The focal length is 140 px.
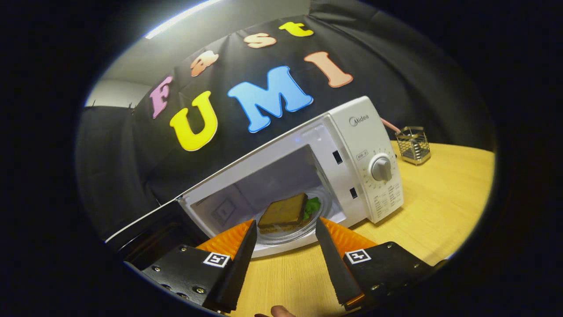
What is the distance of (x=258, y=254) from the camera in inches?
11.08

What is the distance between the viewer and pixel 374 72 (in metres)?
0.495

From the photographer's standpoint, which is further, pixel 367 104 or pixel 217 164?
pixel 217 164

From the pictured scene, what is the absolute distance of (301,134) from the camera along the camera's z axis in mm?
204

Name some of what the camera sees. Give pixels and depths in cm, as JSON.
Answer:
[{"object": "microwave", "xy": [352, 145], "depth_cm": 17.7}, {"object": "small square black-and-white marker tag", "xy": [216, 259], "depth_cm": 5.7}]

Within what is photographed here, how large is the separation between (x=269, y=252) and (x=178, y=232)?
0.683 ft

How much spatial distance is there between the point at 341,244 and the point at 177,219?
282 millimetres

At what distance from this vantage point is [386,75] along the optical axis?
0.480 m

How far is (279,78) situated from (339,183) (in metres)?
0.635

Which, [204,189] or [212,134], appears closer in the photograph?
[204,189]

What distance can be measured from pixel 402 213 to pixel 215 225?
1.350 feet

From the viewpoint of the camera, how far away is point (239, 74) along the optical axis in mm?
588

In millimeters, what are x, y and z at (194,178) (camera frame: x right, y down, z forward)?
(-503, 88, 675)

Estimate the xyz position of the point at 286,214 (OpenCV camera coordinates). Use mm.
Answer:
(3, 127, 302)

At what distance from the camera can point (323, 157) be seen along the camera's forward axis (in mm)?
212

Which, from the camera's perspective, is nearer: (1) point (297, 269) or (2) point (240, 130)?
(1) point (297, 269)

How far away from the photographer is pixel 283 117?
0.612 meters

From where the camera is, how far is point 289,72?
57.3 centimetres
